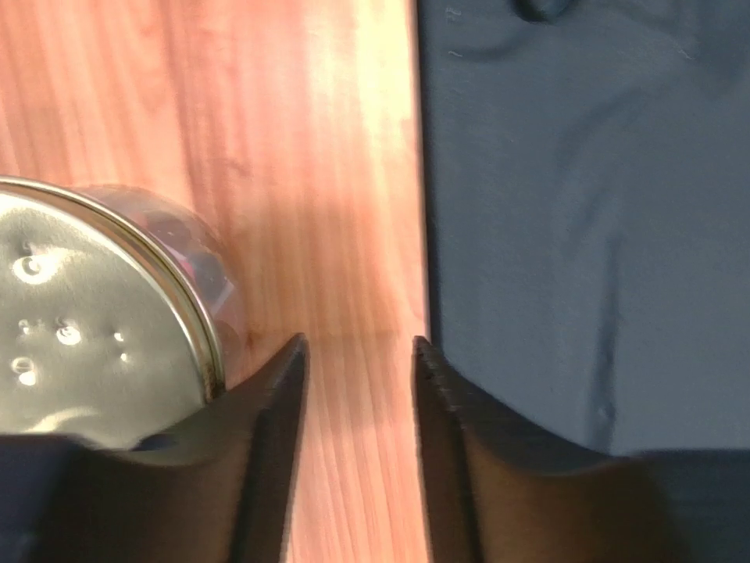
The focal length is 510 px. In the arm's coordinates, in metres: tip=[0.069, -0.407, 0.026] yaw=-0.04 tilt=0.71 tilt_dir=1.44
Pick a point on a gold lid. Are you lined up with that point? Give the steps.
Gold lid: at (8, 317)
Where the gripper would land if it went straight down: (355, 334)
Error right in the picture ~ -0.071 m
Error up in the picture ~ 0.020 m
Picture right, in the arm's axes = (cos(yaw), sin(yaw)) = (cos(-0.04), sin(-0.04)) = (0.999, -0.040)
Picture up, in the arm's axes = (-sin(yaw), cos(yaw)) = (0.040, 0.999)
Move = error right * picture right + error up * picture up = -0.071 * (0.999, -0.040) + 0.020 * (0.040, 0.999) = (-0.070, 0.023) m
Goal = tip + move = (0.069, -0.407) + (-0.070, 0.023) = (-0.001, -0.384) m
Distance to move = sqrt((-0.070)**2 + 0.023**2) = 0.074 m
Lined up (within 0.02 m)? 0.074 >= 0.02, so no
